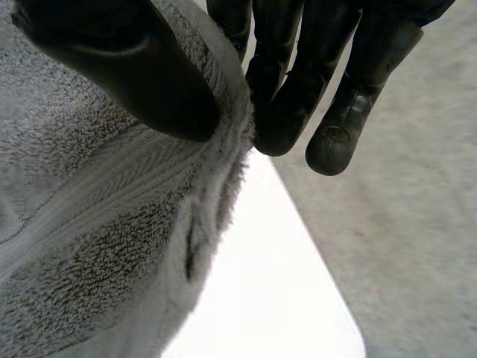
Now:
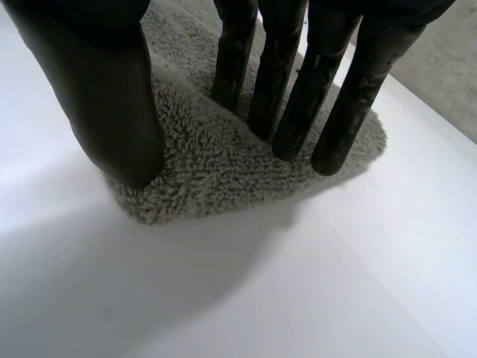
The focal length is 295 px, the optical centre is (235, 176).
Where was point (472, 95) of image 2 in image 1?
[296, 162]
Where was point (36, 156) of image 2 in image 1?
out of view
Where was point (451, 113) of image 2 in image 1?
[282, 170]
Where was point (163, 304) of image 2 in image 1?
out of view
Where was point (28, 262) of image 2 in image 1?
out of view
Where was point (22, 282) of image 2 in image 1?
out of view
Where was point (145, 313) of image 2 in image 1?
out of view
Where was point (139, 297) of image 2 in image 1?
out of view
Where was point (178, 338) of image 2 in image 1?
out of view
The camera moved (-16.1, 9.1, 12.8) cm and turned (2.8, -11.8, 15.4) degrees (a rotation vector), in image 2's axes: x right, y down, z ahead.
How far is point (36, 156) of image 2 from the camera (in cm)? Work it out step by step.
Same point in image 1: out of view, so can't triangulate
Depth ~ 19.6 cm
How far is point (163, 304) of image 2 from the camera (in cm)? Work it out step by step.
Same point in image 1: out of view, so can't triangulate
Depth ~ 17.2 cm
